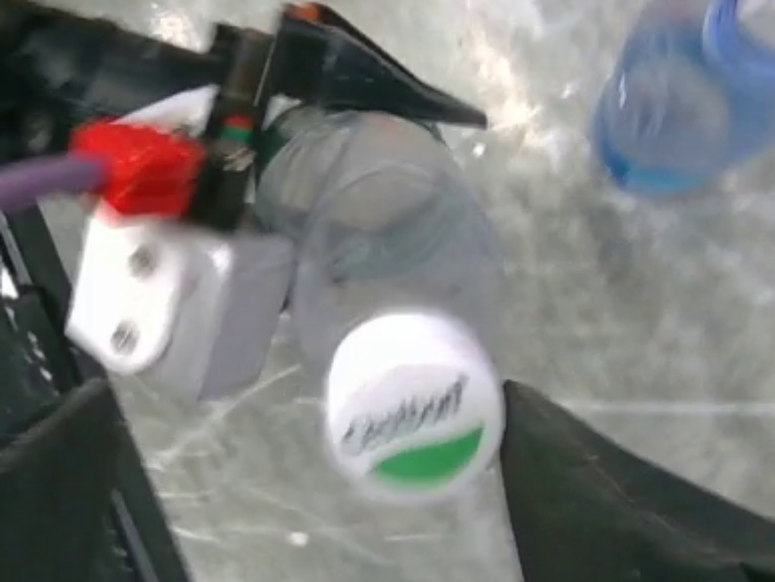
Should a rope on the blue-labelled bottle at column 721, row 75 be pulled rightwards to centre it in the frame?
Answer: No.
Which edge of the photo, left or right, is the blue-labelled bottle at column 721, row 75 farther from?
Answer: Left.
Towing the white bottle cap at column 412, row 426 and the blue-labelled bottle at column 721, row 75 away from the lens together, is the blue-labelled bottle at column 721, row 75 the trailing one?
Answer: No.
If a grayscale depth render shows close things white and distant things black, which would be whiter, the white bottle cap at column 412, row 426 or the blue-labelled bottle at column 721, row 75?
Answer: The white bottle cap.
